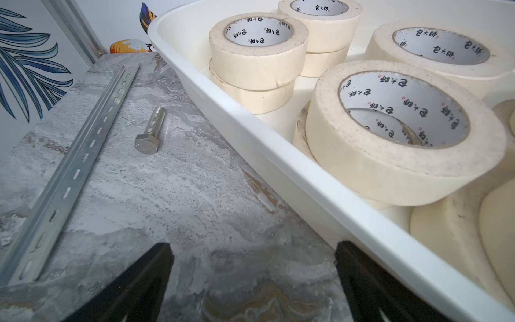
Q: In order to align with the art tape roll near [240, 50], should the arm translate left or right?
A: left
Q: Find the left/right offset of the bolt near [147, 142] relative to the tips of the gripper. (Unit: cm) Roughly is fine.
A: 11 cm left
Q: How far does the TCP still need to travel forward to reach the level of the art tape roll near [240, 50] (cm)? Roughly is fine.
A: about 13 cm
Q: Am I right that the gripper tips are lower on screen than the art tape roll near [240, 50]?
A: yes
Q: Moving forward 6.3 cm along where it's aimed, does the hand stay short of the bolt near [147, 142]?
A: yes
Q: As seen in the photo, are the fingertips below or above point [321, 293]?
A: above
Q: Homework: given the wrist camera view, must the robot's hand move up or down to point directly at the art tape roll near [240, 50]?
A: up
